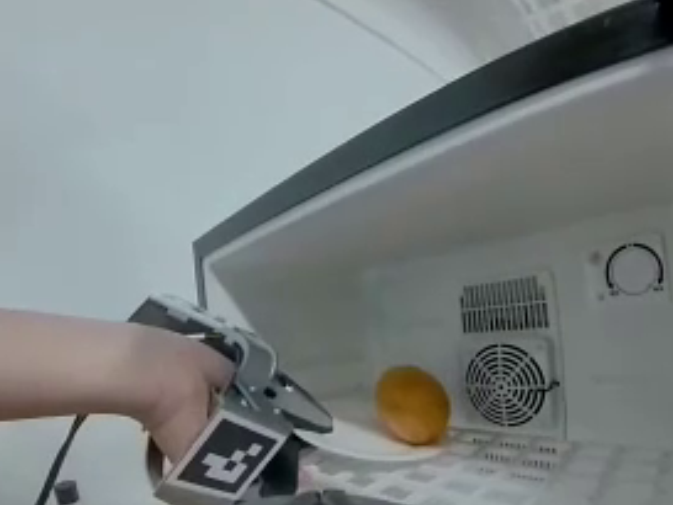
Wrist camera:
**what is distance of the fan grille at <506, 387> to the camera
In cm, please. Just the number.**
31.6

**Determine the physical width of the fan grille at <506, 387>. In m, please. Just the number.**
0.079

